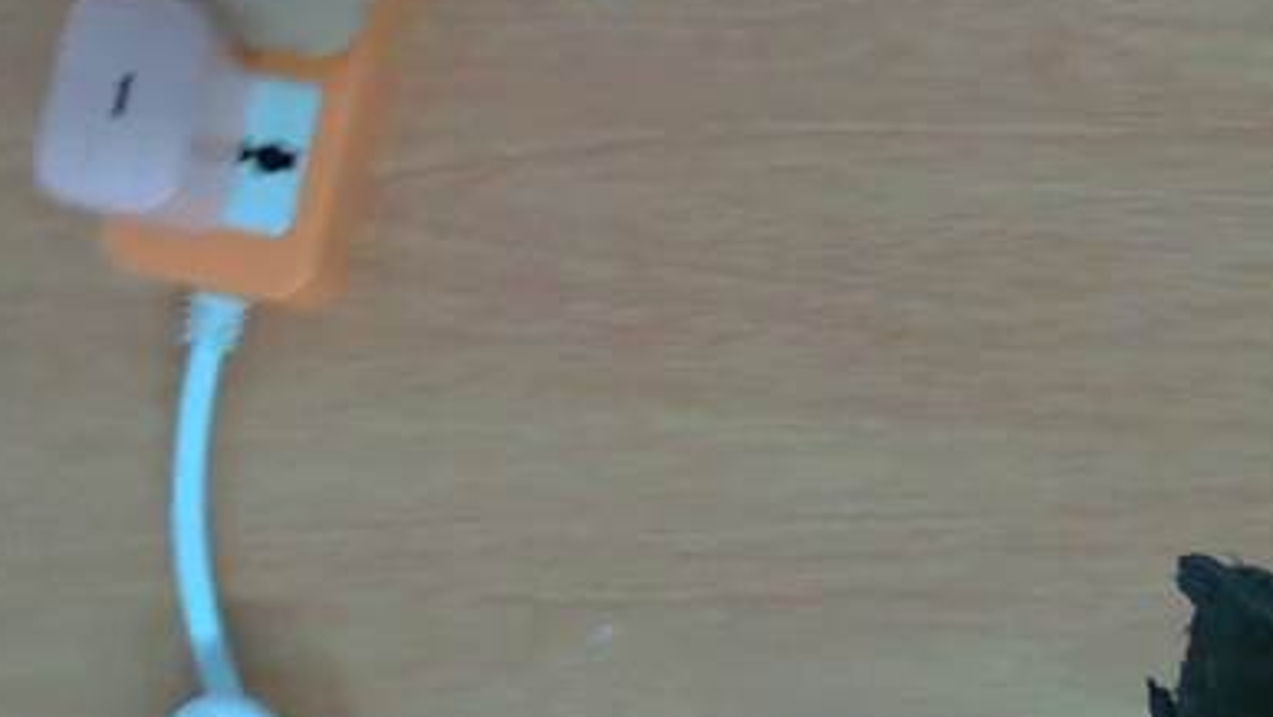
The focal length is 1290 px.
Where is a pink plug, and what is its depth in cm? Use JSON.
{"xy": [146, 97], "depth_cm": 24.0}
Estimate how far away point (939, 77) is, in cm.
31.4
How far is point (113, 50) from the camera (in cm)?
24.1
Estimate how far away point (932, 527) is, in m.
0.294
